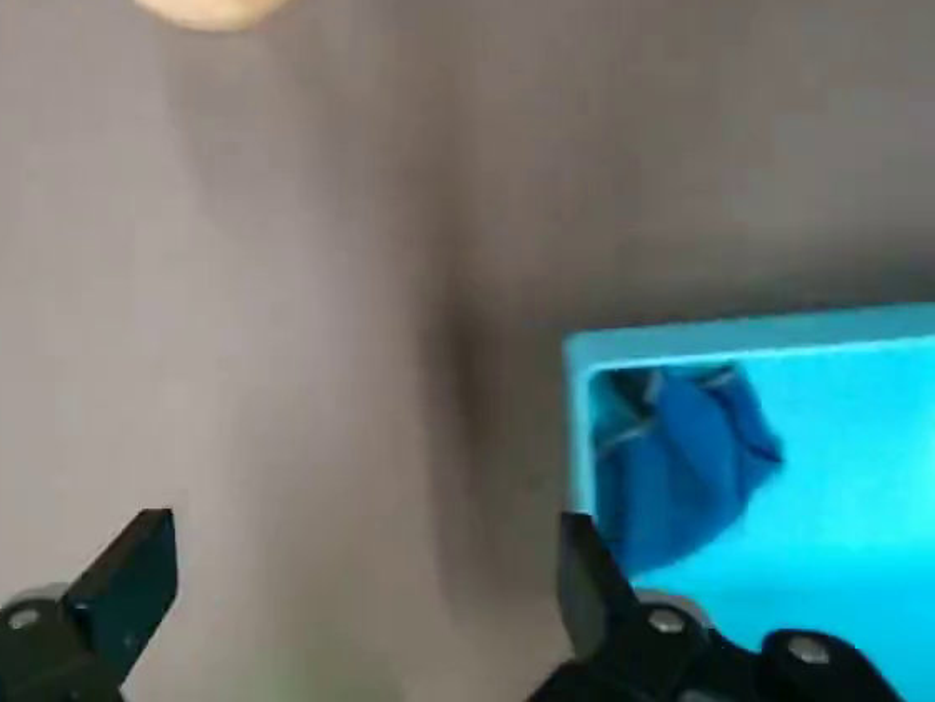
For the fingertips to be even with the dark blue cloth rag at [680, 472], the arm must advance 28 cm.
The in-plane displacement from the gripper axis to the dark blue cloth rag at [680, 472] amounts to 19 cm to the right and 9 cm down.
